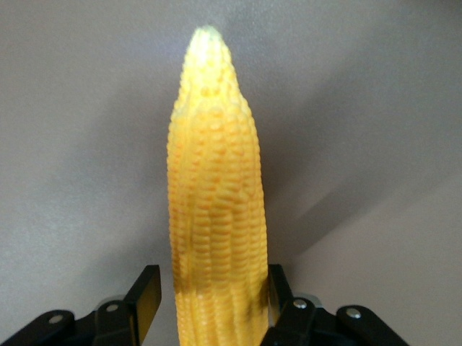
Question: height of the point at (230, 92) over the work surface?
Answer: 1.7 centimetres

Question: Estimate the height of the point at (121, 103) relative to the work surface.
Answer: 0.0 centimetres

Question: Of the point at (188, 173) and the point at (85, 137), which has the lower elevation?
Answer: the point at (85, 137)

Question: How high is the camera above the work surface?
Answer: 14.9 centimetres

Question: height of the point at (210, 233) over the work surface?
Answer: 3.4 centimetres

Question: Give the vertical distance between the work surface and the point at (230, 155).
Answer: 2.8 centimetres

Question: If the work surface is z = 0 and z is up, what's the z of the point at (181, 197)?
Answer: 2.8 centimetres

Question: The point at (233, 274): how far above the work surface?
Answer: 3.6 centimetres

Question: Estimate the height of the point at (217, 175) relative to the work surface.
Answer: 3.0 centimetres

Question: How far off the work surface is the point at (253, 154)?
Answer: 2.1 centimetres

